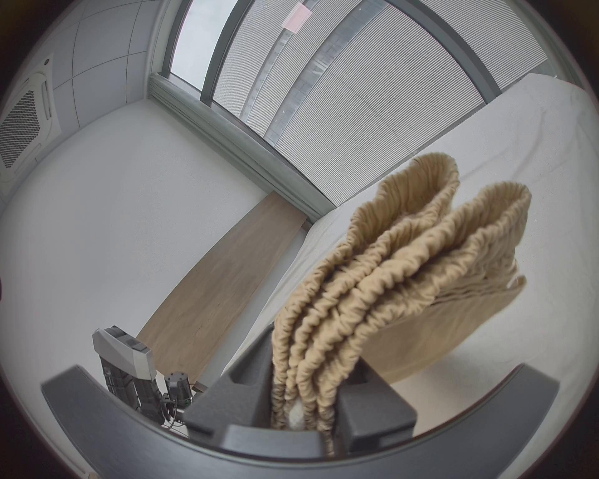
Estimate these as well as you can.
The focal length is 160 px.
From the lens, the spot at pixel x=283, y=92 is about 0.89m away.
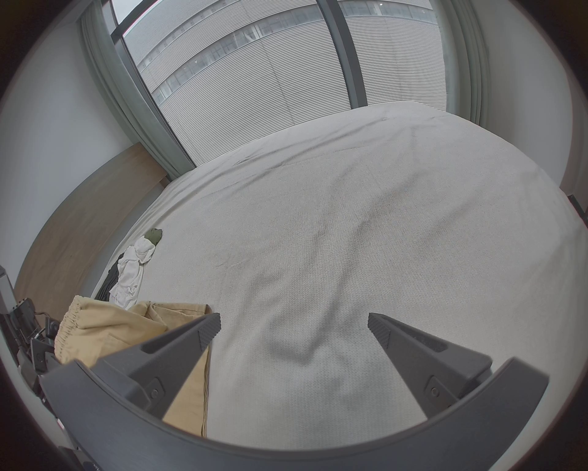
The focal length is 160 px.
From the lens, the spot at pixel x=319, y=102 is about 0.87m away.
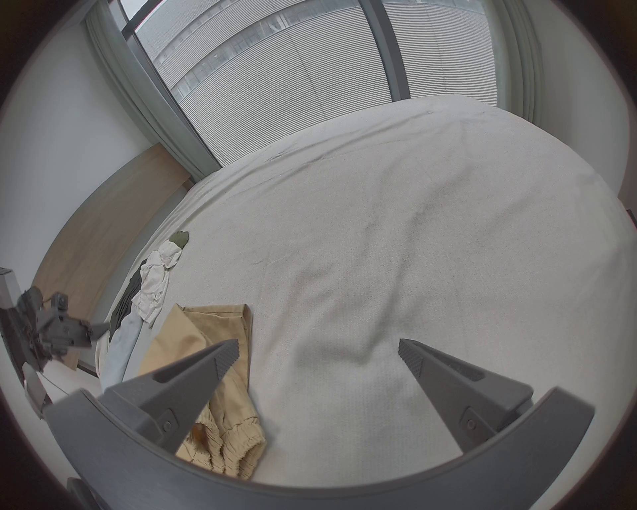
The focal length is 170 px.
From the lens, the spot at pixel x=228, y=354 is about 0.08m away.
